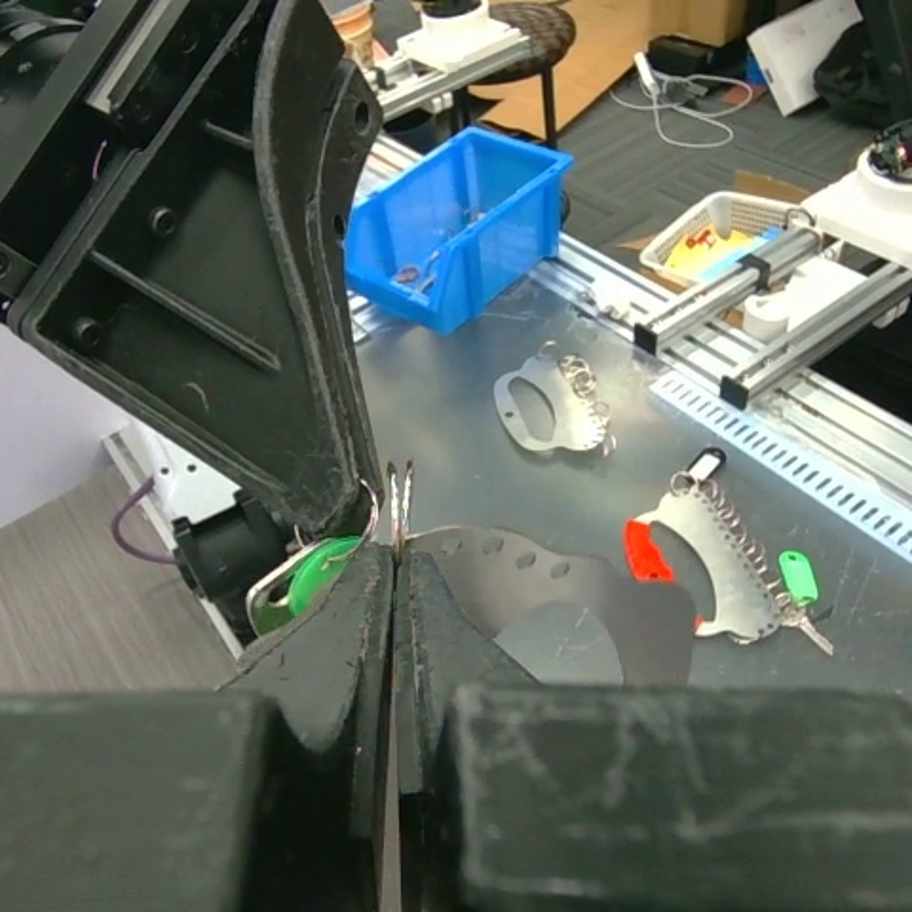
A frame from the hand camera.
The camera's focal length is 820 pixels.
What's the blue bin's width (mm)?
183
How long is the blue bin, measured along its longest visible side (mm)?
266
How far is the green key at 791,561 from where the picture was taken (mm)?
643
